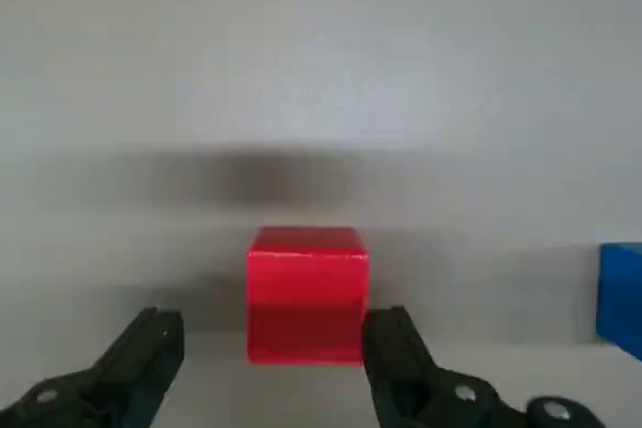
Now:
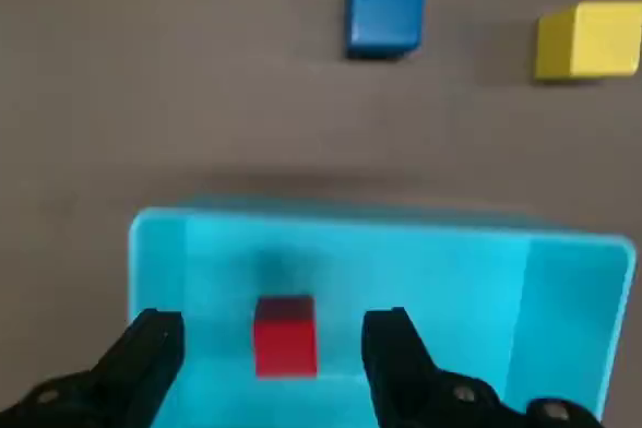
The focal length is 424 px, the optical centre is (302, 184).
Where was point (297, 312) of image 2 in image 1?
out of view
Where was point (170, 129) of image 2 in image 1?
out of view
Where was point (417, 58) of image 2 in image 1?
out of view
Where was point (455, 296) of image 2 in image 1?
out of view
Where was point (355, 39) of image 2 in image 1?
out of view
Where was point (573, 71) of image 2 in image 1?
out of view
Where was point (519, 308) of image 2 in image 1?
out of view
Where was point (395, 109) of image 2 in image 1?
out of view
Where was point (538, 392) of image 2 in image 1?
out of view
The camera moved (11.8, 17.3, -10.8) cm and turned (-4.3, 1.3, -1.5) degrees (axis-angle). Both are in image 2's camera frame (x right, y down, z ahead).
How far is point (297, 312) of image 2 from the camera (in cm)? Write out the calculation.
Same point in image 1: out of view, so can't triangulate
Estimated depth: about 33.3 cm
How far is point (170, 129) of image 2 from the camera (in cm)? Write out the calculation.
Same point in image 1: out of view, so can't triangulate
Estimated depth: about 34.5 cm
